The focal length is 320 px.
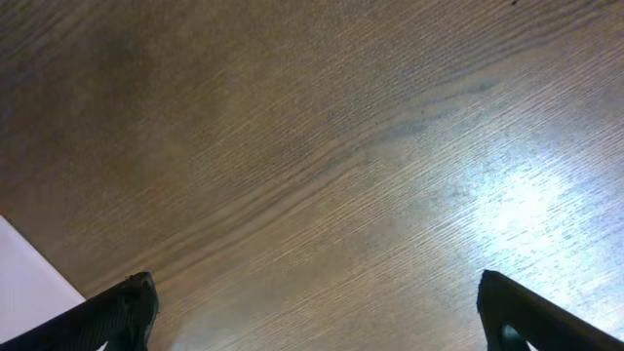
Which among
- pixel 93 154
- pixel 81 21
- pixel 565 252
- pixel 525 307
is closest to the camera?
pixel 525 307

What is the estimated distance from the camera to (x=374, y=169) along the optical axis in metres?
0.22

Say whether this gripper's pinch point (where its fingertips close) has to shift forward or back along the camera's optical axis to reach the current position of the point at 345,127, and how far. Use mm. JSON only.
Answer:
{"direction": "forward", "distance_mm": 120}

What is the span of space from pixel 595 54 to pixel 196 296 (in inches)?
12.95

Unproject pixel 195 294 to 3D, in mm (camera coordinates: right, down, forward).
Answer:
(-89, 94, 246)

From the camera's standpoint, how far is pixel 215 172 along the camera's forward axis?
0.22 meters

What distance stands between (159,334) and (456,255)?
245 millimetres

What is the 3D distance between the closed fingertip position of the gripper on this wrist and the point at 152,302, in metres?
0.05

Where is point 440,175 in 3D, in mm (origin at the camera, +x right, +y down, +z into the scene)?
(93, 1, 225)

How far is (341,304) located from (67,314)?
21.2cm

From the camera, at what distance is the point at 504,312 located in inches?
3.22

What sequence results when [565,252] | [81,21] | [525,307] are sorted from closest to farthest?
[525,307] → [81,21] → [565,252]

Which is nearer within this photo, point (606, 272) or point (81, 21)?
point (81, 21)

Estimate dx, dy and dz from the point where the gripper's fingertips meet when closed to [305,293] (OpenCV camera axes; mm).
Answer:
(-3, 59, 152)

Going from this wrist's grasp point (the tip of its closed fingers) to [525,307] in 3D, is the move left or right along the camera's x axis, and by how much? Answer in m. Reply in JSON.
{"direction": "right", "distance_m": 0.051}

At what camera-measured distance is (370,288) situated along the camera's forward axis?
247 mm

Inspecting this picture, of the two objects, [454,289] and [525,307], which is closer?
[525,307]

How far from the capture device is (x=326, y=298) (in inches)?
9.79

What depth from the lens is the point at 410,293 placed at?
24.9 cm

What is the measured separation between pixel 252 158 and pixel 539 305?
0.18 meters

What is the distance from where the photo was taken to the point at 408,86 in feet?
0.69

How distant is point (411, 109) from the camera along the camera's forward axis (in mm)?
213

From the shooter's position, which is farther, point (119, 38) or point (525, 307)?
point (119, 38)

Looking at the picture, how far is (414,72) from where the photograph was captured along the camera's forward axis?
0.21 metres

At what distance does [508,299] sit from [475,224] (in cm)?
17.1

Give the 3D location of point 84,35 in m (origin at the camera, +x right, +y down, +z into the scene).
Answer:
(-0.142, -0.088, 0.198)
